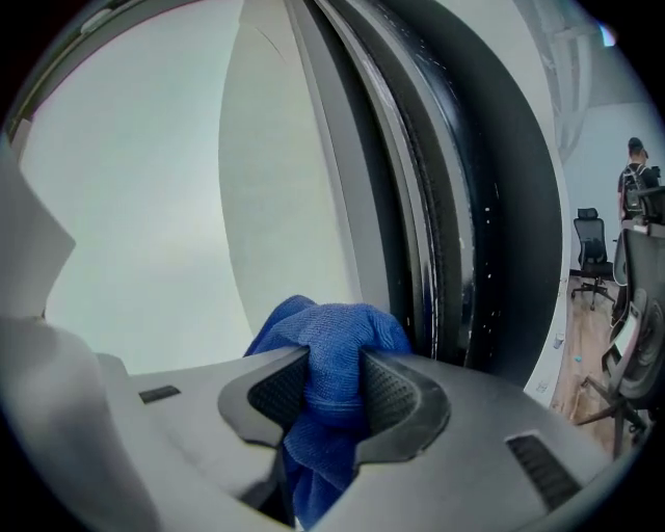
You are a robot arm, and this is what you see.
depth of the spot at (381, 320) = 10.0 centimetres
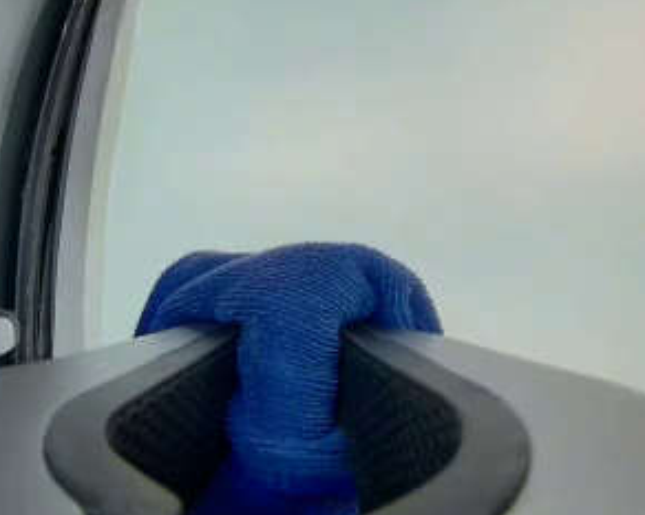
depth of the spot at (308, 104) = 28.4 centimetres
